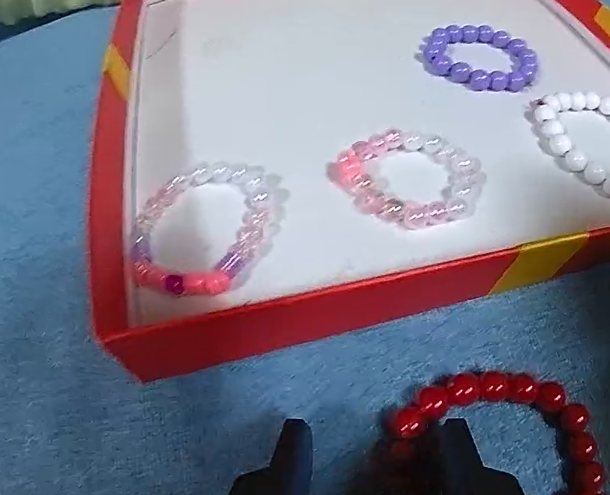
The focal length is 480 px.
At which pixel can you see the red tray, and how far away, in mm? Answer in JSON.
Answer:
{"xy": [558, 264], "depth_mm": 137}

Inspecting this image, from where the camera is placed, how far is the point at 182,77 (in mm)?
221

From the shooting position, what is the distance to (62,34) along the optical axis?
0.28 meters

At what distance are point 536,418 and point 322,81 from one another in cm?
16.5

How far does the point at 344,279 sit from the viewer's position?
150mm

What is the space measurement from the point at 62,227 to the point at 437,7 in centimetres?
23.1

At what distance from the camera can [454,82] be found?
205 mm

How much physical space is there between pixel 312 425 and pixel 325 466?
0.041 feet

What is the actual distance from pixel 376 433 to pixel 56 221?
0.15 metres

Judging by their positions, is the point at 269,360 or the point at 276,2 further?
the point at 276,2

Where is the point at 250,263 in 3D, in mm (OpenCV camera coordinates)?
(-18, 5, 155)

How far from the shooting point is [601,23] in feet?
0.74

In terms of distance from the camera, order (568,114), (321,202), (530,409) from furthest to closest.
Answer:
(568,114) → (321,202) → (530,409)

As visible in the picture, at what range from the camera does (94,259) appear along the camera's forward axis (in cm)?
13.0

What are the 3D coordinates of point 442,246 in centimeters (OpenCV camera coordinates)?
(4.6, -0.1, 15.5)

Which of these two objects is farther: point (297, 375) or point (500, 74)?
point (500, 74)

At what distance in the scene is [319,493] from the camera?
0.379 ft

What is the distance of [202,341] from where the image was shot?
124mm
